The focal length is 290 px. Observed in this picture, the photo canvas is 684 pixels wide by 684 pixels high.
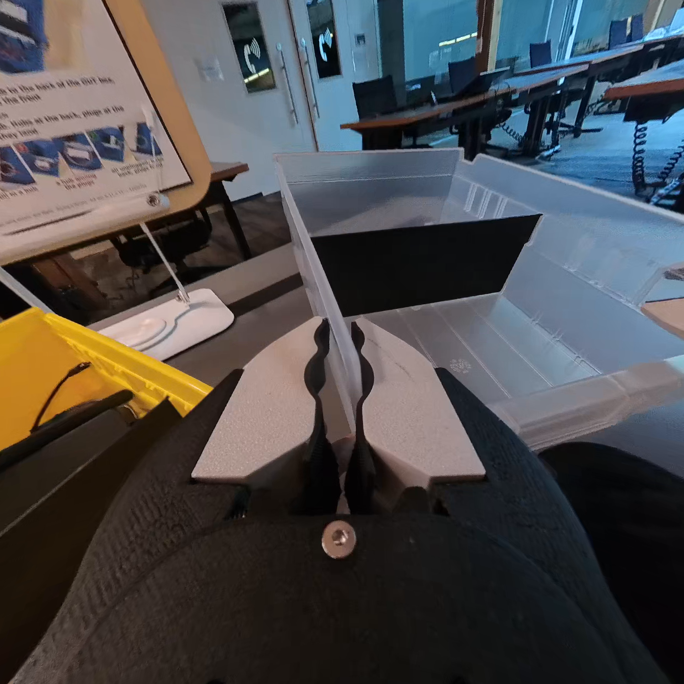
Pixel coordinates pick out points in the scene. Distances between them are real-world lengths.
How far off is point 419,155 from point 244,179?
4629mm

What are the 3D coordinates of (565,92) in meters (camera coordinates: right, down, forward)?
(2.310, -2.571, 2.960)

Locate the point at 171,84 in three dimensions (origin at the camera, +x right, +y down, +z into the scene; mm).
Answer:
(-179, -270, 301)

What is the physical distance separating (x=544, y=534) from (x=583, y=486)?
0.151 metres

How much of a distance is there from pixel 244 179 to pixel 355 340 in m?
4.843

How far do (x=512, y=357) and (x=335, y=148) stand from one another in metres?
5.427

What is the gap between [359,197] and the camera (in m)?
0.313

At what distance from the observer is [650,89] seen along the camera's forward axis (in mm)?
1014

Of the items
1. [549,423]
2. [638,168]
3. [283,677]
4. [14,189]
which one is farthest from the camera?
[638,168]

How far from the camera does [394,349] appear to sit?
0.103 metres

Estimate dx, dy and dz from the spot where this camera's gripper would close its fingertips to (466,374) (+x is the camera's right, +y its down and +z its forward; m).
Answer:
(0.093, 0.034, 0.070)

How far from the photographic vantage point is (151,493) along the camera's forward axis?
0.060m

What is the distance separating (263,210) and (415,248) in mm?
4000

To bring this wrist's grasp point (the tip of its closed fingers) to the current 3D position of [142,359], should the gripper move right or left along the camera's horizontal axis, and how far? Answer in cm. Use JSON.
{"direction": "left", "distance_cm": 12.8}

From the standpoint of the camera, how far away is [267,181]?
4301 mm

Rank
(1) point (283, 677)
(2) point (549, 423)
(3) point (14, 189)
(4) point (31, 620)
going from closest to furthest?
1. (1) point (283, 677)
2. (2) point (549, 423)
3. (4) point (31, 620)
4. (3) point (14, 189)

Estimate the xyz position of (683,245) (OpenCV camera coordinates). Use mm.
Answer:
(188, -53, 158)

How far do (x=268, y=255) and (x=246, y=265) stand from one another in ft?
0.158

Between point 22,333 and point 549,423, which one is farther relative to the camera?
point 22,333

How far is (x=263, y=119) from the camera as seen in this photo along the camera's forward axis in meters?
3.931

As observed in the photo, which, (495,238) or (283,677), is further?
(495,238)

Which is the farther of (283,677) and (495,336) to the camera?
(495,336)

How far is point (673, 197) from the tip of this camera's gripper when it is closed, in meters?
2.912

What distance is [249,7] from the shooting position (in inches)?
132.92

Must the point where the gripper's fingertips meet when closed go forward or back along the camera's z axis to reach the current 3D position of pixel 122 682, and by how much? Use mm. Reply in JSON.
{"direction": "back", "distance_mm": 107}

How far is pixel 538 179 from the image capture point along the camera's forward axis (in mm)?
233

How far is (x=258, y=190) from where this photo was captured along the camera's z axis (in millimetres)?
4289
